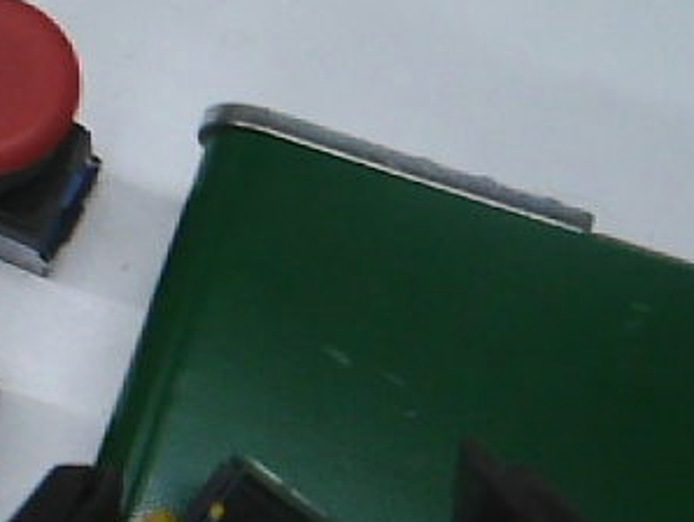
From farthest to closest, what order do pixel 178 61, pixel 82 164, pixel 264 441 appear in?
pixel 178 61, pixel 82 164, pixel 264 441

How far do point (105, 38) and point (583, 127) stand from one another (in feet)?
0.43

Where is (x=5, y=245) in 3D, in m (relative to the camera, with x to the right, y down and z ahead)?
(-0.081, -0.004, 0.266)

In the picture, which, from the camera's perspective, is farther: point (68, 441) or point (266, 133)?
point (68, 441)

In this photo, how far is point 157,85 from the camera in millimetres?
301

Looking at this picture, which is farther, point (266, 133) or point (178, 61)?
point (178, 61)

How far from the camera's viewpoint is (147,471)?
0.21 meters

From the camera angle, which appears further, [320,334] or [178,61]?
[178,61]

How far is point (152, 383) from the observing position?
0.21 metres

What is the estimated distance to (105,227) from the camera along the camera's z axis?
28.7 centimetres

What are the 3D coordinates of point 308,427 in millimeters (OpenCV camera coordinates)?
(-7, 31, 213)

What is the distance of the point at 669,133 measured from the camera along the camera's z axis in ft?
1.07

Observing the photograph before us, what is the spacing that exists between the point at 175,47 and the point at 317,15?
0.134 ft

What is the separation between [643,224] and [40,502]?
236 mm

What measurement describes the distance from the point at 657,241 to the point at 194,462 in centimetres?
16.1

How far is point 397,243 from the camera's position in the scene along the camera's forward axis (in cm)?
22.7

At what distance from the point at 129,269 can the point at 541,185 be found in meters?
0.11

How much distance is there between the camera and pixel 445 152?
0.31m

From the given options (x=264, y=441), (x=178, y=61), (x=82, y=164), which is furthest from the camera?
(x=178, y=61)

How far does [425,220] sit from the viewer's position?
22.9 cm

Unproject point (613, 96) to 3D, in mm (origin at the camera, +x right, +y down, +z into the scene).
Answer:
(74, -46, 326)

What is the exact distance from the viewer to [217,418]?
21.0 centimetres

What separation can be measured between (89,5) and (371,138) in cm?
8.3
